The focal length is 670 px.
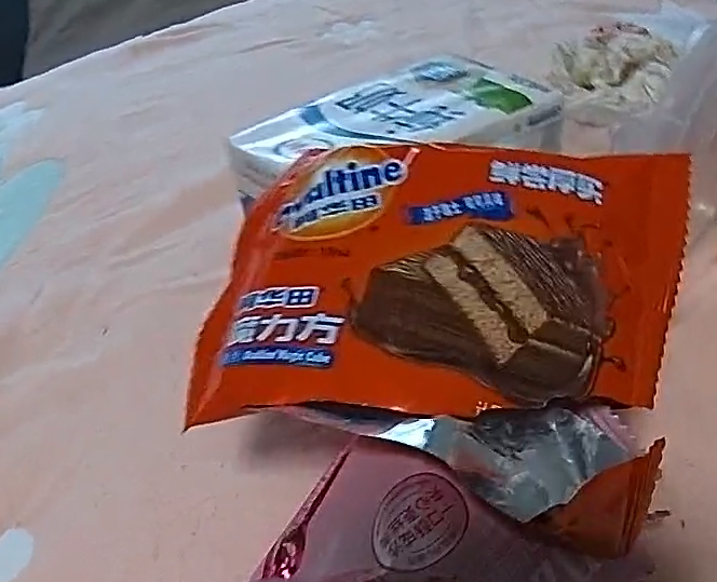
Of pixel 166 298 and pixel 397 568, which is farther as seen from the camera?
pixel 166 298

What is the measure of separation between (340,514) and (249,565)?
1.92 inches

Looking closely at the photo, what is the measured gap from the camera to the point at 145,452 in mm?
183

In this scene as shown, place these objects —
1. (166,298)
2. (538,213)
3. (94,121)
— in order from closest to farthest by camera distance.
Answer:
1. (538,213)
2. (166,298)
3. (94,121)

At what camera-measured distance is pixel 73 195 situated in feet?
1.00

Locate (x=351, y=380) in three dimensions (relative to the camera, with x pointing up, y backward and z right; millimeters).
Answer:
(-16, -122, -1)

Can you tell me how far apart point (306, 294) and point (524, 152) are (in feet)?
0.20

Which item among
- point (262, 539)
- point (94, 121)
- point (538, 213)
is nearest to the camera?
point (538, 213)

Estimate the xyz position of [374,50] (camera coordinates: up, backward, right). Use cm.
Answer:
(14.8, -38.7, 1.1)

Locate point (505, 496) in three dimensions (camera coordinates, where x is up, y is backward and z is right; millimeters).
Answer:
(-33, -103, 24)

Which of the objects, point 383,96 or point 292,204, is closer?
point 292,204

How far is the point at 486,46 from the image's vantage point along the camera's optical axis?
37.6cm

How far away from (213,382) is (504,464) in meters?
0.07

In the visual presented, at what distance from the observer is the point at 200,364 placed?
0.485ft

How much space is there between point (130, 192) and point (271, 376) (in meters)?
0.20

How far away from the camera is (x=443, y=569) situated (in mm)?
105

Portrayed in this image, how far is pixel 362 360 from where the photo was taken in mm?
124

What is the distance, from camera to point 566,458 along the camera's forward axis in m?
0.11

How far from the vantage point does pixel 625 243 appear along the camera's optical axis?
5.36 inches

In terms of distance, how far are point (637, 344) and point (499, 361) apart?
0.04 metres

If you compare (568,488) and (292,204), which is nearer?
(568,488)

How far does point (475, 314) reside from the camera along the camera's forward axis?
125 millimetres

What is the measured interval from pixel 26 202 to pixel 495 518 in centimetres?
29.2
